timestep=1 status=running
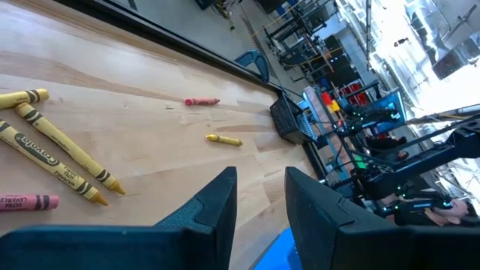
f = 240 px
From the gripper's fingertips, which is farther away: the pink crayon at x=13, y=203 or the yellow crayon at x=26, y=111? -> The yellow crayon
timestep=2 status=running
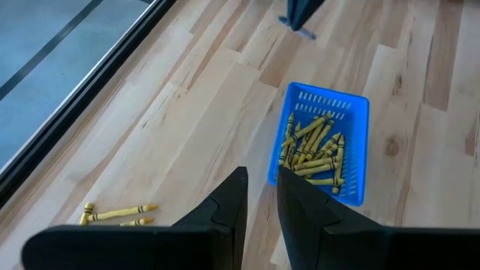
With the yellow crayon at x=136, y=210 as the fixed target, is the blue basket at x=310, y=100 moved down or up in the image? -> Down
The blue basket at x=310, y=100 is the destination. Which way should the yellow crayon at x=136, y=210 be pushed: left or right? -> Right
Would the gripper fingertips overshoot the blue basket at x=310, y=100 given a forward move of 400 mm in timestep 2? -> Yes
